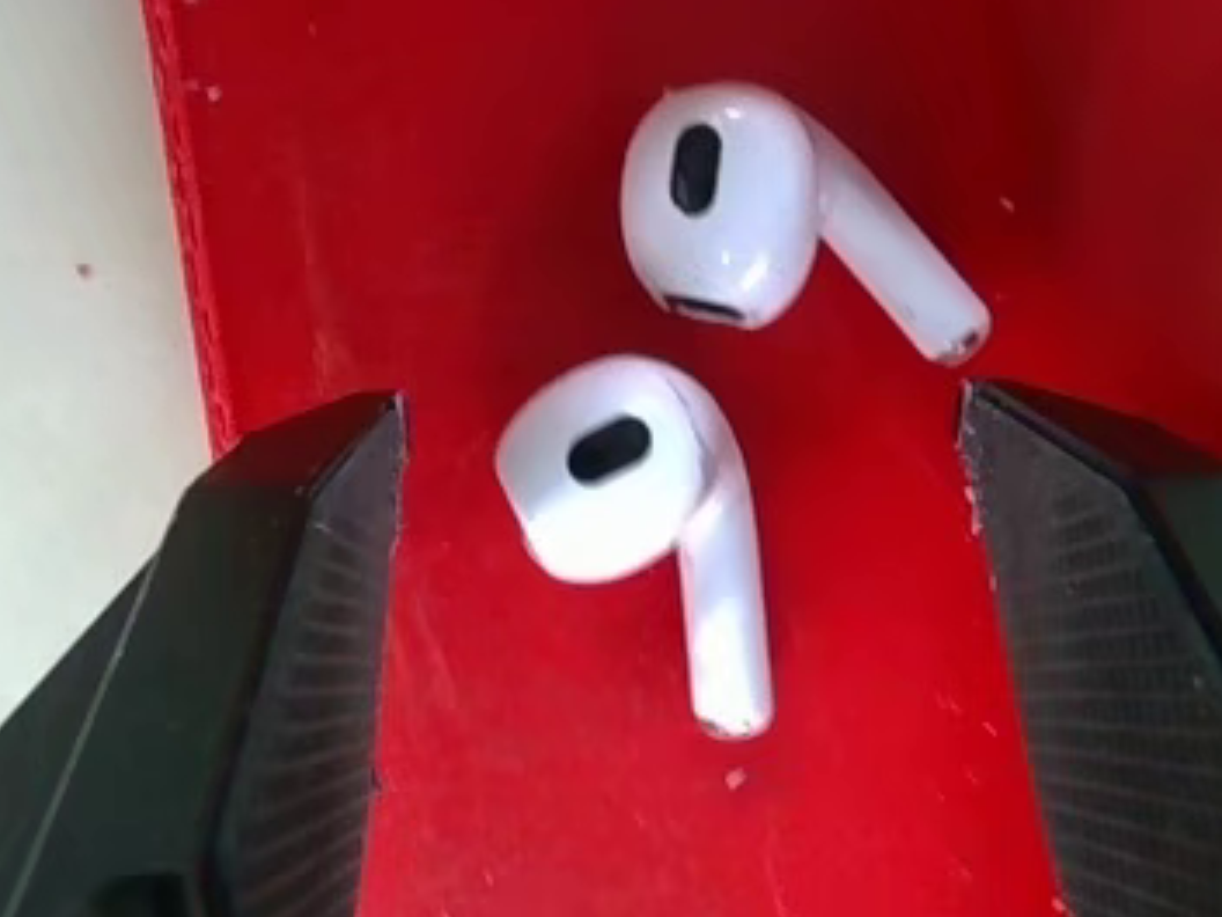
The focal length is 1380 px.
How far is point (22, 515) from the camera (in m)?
0.117
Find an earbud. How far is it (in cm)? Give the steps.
Pixel: (619, 460)
Edge pixels: (572, 374), (752, 735)
Size in pixels = √((752 - 572)² + (735 - 374)²) = 403 px
Physical size ≈ 3.4 cm
Distance from the camera = focal length · physical size / size in pixels = 1380 · 3.4 / 403 = 11.6 cm
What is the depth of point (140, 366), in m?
0.118
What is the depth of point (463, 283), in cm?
11.7
